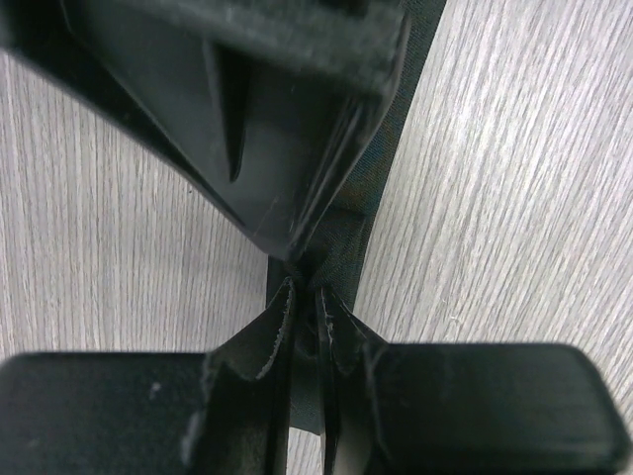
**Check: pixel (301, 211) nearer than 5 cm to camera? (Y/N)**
N

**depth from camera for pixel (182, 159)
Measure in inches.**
3.5 in

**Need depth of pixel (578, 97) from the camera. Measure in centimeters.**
12.8 cm

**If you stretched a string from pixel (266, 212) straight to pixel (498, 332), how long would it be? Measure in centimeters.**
11.4 cm

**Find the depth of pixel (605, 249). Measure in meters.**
0.142 m

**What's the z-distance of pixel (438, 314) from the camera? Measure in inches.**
6.3 in

